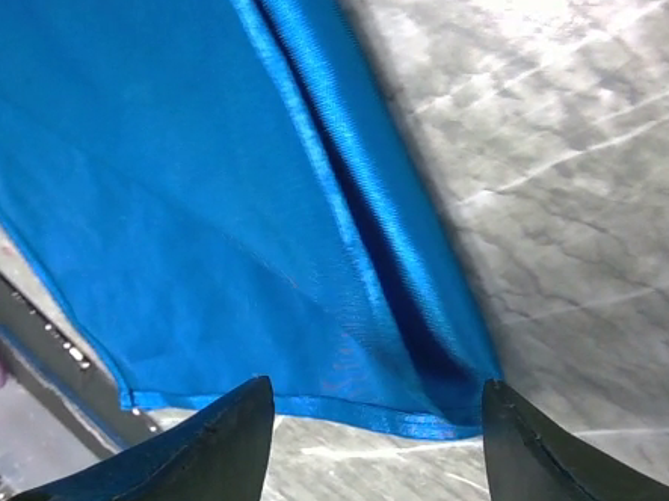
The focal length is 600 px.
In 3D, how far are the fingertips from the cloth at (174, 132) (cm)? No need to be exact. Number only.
10
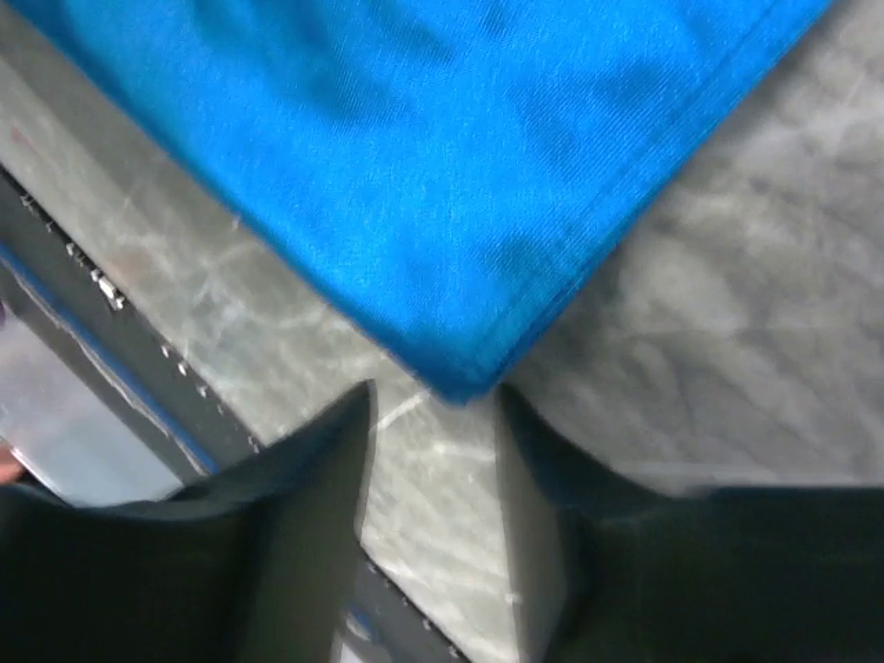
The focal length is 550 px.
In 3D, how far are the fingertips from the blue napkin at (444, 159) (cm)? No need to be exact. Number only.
7
